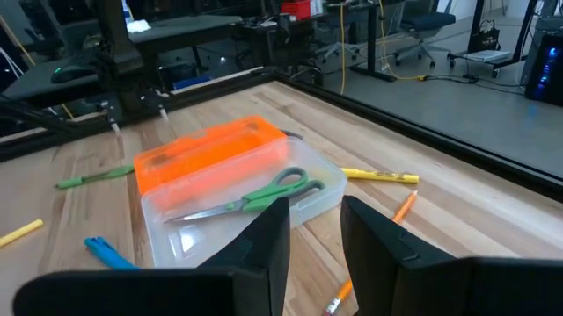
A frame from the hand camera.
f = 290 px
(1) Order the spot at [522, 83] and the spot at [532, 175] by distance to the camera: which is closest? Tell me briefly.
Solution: The spot at [532, 175] is the nearer one.
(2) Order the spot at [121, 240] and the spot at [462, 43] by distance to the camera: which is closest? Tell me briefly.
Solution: The spot at [121, 240] is the nearer one.
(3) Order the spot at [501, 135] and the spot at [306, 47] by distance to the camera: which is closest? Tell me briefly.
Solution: The spot at [501, 135] is the nearer one.
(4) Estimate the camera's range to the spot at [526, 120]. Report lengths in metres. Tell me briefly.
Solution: It's roughly 2.18 metres from the lens.
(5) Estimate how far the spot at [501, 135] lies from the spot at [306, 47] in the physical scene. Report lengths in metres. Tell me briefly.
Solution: roughly 2.39 metres
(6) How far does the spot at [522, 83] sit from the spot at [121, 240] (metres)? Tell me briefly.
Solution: 3.45 metres or so.
